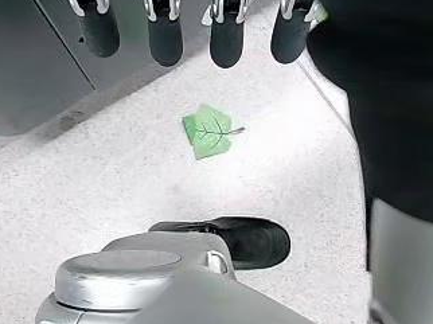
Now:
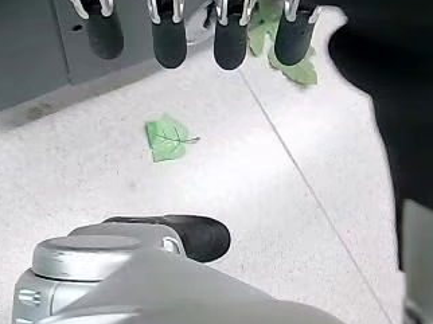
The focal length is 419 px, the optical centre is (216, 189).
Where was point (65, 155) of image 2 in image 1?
[103, 163]
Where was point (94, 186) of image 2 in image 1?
[137, 193]
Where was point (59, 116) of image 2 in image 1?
[93, 122]
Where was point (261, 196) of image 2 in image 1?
[320, 185]
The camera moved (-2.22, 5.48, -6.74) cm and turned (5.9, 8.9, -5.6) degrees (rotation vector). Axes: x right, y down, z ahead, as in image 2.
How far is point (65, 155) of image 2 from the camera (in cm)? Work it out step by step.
Match in image 1: (103, 163)
Lens distortion: small
Without the rotation = (103, 163) rotated by (-5.9, -8.9, 5.6) degrees = (31, 191)
Disparity in y = 191 - 155 = 36 px
Pixels from centre = 191 - 189 = 2 px
Depth = (focal length × move down - pixels from centre × move ahead) / disparity = (419 × 5.48 - 2 × (-6.74)) / 36 = (2296.12 - (-13.48)) / 36 = 2309.6 / 36 = 64.2 cm
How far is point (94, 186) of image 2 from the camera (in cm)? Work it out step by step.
Match in image 1: (137, 193)
Lens distortion: small
Without the rotation = (137, 193) rotated by (-5.9, -8.9, 5.6) degrees = (64, 226)
Disparity in y = 226 - 186 = 40 px
Pixels from centre = 226 - 189 = 37 px
Depth = (focal length × move down - pixels from centre × move ahead) / disparity = (419 × 5.48 - 37 × (-6.74)) / 40 = (2296.12 - (-249.38)) / 40 = 2545.5 / 40 = 63.6 cm
